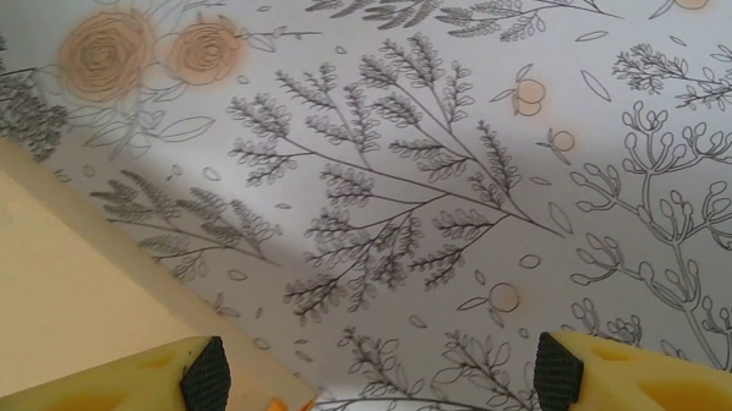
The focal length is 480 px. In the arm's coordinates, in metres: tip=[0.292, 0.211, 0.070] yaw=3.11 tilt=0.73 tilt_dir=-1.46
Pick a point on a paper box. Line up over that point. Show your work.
Paper box: at (55, 286)
Spot straight below the gripper: (404, 340)
Error right in the picture ~ -0.102 m
Error up in the picture ~ 0.018 m
Picture right, in the arm's axes = (cos(yaw), sin(yaw)) = (cos(3.11), sin(3.11)) = (-1.000, 0.032)
Picture up, in the arm's axes = (-sin(yaw), cos(yaw)) = (-0.032, -1.000)
Move = error right * picture right + error up * picture up = -0.102 * (-1.000, 0.032) + 0.018 * (-0.032, -1.000) = (0.101, -0.021) m
Goal = tip + move = (0.292, 0.211) + (0.101, -0.021) = (0.393, 0.190) m
Length of the move = sqrt(0.101**2 + (-0.021)**2) = 0.103 m
Already lined up (within 0.02 m)? 0.103 >= 0.02, so no
